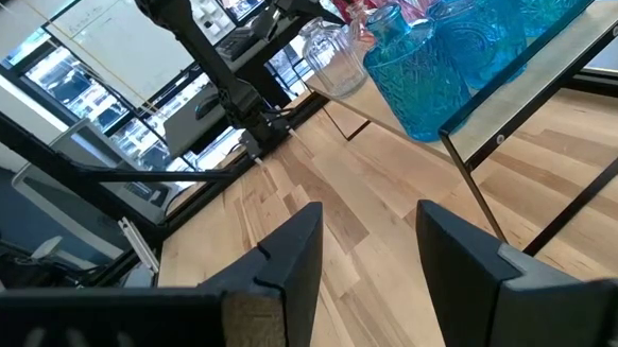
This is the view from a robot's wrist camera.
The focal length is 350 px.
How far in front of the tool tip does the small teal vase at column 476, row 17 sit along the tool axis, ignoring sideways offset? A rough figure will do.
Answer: The small teal vase at column 476, row 17 is 171 millimetres ahead.
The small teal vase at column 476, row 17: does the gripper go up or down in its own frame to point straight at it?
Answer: To aim directly at the small teal vase at column 476, row 17, the end effector must shift, in its own frame, up.
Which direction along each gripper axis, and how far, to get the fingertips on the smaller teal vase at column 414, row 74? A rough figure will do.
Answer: 45 millimetres right, 23 millimetres up and 166 millimetres forward to reach the smaller teal vase at column 414, row 74.
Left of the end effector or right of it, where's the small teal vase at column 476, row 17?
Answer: I'd say right.
